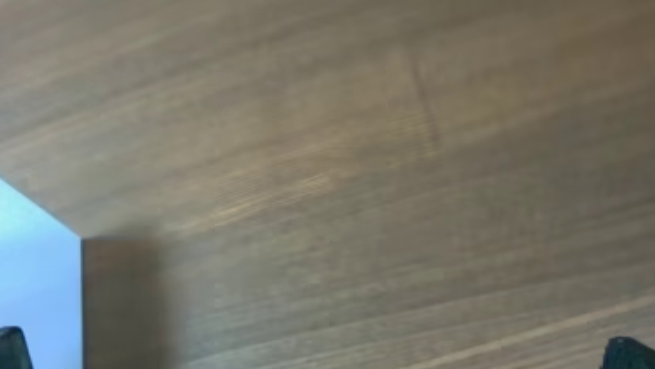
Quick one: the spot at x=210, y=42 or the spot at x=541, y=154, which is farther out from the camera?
the spot at x=210, y=42

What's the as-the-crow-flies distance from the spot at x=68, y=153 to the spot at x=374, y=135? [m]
about 0.247 meters

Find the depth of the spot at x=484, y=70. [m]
about 0.390 meters

